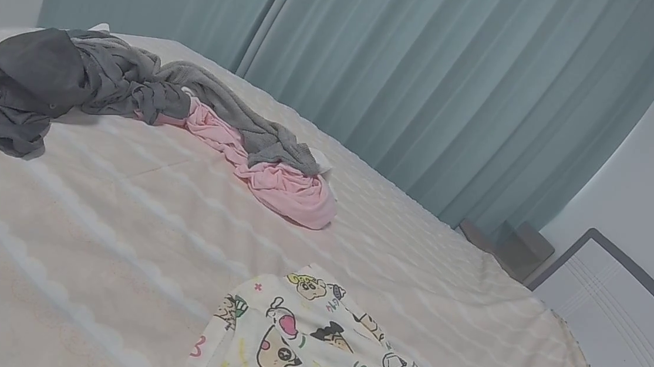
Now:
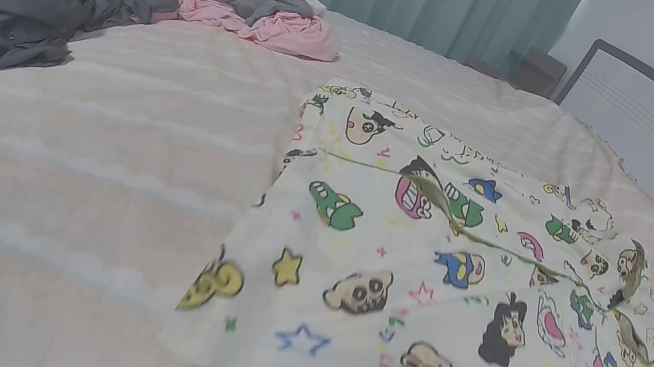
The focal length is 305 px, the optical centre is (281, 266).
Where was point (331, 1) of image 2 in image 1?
[349, 137]
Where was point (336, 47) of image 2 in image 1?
[329, 215]
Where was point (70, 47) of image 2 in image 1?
[50, 133]
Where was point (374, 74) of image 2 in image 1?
[359, 252]
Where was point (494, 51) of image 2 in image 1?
[488, 218]
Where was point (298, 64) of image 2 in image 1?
[282, 231]
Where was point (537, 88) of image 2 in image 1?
[520, 267]
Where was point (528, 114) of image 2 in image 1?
[506, 308]
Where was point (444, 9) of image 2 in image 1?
[453, 170]
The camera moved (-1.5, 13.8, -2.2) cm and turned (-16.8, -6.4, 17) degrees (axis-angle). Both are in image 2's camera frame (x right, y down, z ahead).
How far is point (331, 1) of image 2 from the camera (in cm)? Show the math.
Match in image 1: (349, 137)
Lens distortion: too large to triangulate
Depth ≈ 110.1 cm
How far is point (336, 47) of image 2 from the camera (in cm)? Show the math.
Match in image 1: (329, 215)
Lens distortion: too large to triangulate
Depth ≈ 46.2 cm
